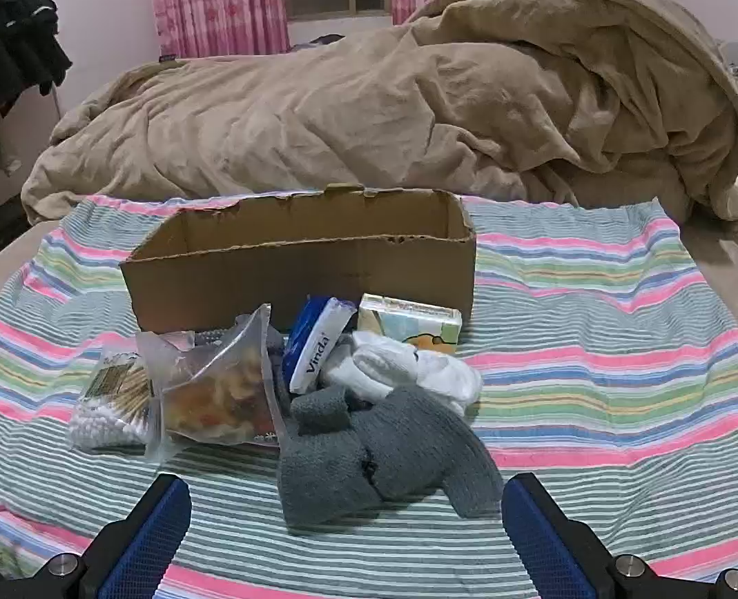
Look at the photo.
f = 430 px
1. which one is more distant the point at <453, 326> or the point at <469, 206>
point at <469, 206>
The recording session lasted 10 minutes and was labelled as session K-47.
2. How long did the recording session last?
The recording session lasted 10 minutes.
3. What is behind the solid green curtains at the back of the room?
The curtains are pink, not green; a window is visible between them.
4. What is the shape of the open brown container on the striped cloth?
Rectangular
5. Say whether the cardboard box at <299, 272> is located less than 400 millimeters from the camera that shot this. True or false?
True
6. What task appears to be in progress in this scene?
Packing or sorting small household items
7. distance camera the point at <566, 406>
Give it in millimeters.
252
